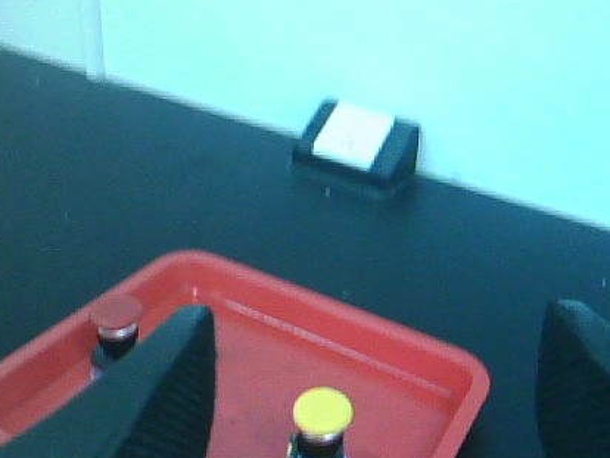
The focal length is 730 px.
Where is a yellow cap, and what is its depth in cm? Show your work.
Pixel: (321, 410)
Endpoints: (293, 411), (352, 411)
Apparent size = 352 - 293 = 59 px
True size ≈ 3.8 cm
Distance = focal length · true size / apparent size = 730 · 3.8 / 59 = 47.0 cm
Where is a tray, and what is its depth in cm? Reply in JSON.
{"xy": [288, 337], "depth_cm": 65.1}
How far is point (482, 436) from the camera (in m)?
0.570
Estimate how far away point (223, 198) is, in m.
0.876
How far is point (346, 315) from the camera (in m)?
0.641
